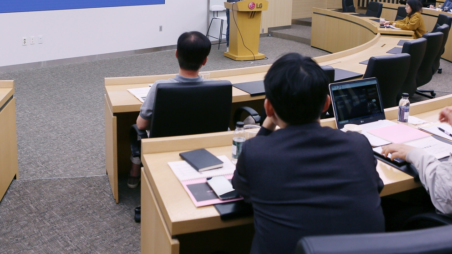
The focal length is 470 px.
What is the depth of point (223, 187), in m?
1.843
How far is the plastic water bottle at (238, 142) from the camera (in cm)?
214.8
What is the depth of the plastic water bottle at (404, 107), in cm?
282.6
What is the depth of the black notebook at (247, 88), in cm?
360.0
